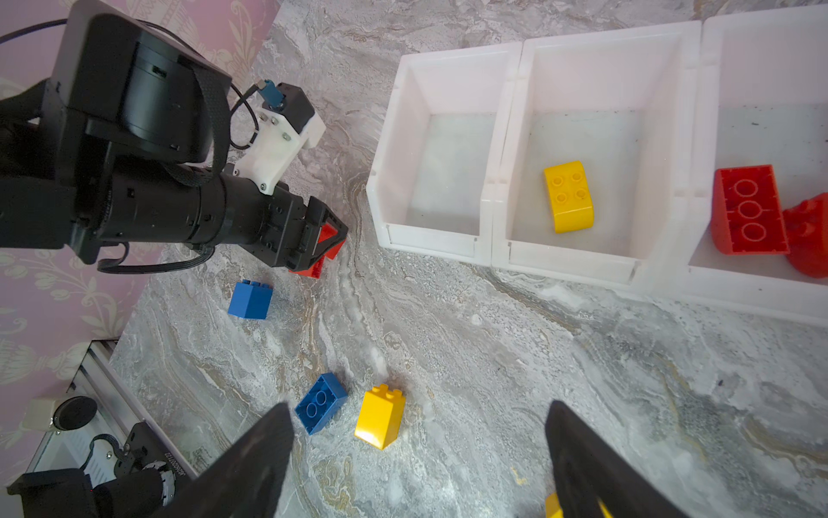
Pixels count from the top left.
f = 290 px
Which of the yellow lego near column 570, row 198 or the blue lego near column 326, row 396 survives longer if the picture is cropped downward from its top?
The blue lego
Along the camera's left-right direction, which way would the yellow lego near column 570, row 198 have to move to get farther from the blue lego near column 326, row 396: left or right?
Right
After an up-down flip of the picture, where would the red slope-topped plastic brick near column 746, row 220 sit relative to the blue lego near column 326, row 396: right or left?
Right
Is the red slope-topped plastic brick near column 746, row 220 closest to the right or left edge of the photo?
Right
